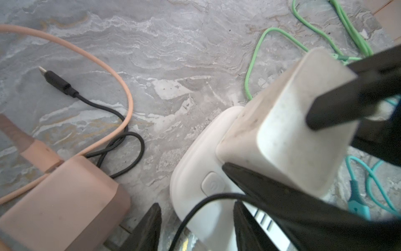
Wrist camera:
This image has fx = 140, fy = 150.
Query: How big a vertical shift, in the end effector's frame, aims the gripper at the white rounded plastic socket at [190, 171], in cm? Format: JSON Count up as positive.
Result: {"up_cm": 1.9}
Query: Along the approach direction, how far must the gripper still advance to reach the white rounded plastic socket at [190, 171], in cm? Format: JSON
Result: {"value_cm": 1.3}
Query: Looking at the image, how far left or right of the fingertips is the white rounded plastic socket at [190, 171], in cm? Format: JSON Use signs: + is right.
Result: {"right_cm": -0.3}
